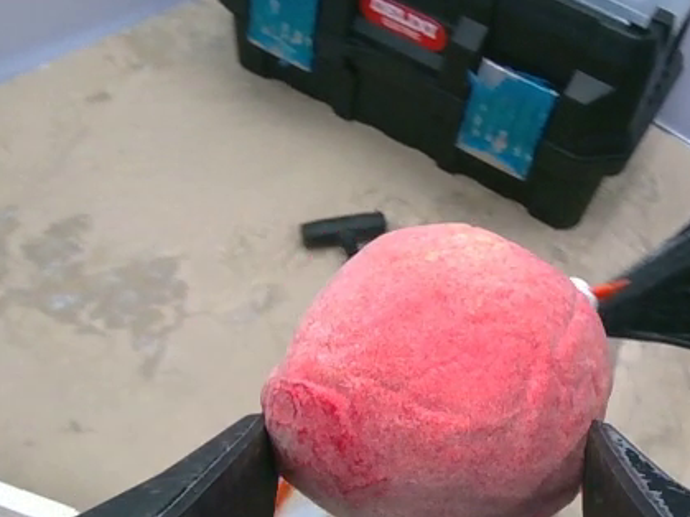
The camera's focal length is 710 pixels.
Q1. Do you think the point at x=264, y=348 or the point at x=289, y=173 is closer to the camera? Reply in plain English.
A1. Should be the point at x=264, y=348.

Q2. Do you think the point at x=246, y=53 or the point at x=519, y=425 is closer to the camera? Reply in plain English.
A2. Should be the point at x=519, y=425.

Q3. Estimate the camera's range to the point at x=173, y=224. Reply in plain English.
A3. 0.631 m or so.

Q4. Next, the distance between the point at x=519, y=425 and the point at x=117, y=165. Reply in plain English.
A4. They're about 0.603 m apart.

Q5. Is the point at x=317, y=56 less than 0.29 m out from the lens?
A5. nope

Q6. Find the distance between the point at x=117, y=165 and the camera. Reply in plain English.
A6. 0.672 m from the camera.

